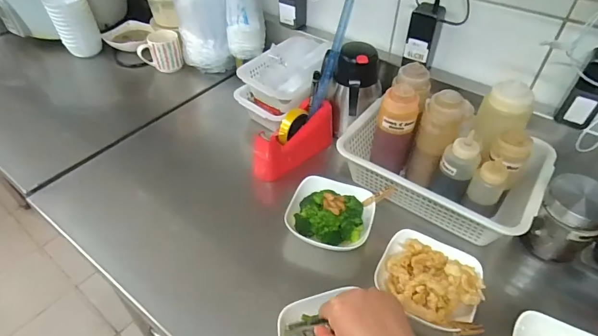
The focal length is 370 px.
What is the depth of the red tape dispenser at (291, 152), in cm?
79.2
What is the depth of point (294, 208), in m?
0.650
